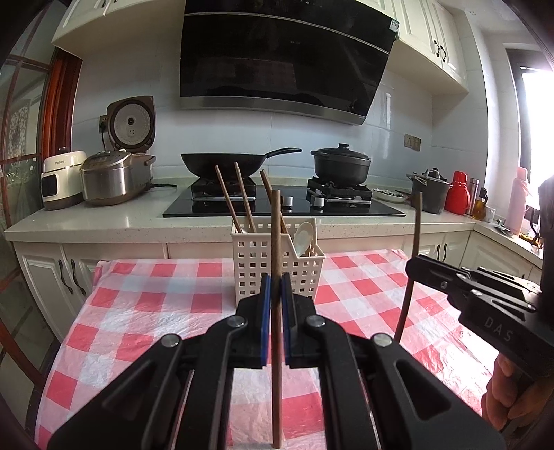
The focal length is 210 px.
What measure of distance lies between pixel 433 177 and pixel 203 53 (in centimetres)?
118.1

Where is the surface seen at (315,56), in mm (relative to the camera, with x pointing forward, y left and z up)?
(681, -169, 726)

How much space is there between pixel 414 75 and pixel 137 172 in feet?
5.37

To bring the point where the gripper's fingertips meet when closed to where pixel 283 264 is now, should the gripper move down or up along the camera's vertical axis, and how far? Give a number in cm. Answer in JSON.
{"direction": "down", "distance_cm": 2.4}

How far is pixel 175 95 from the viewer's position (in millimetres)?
809

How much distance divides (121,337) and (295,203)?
61.8cm

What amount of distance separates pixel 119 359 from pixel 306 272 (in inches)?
13.21

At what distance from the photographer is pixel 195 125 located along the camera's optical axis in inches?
35.21

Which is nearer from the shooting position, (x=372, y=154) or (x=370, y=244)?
(x=370, y=244)

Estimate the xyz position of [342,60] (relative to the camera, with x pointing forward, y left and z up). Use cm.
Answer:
(69.6, -29.3, 73.7)

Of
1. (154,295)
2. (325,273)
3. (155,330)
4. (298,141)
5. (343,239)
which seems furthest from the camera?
(298,141)

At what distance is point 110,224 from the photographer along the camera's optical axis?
43.7 cm

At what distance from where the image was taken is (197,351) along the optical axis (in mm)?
68

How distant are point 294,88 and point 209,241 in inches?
30.00

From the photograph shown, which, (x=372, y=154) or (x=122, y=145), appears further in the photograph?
(x=372, y=154)

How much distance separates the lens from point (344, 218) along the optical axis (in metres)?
0.59

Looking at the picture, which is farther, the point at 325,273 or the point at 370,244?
the point at 370,244

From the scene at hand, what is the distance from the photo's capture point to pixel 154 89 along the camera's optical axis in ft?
2.51

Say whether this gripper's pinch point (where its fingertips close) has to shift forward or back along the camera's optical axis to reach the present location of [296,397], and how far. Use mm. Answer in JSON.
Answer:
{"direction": "forward", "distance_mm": 71}

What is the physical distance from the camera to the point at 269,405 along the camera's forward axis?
19.0cm

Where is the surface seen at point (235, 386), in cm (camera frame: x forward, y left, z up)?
(21.2, 5.1, -20.1)

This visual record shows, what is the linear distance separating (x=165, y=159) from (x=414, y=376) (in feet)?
3.69

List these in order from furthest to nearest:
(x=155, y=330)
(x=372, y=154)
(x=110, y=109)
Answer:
(x=372, y=154) > (x=110, y=109) > (x=155, y=330)

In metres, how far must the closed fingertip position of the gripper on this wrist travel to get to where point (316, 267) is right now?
0.22

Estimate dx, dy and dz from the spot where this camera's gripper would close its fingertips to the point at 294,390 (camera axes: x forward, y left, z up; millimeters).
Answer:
(81, -23, -171)

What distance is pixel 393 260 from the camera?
560mm

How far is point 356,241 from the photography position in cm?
59.1
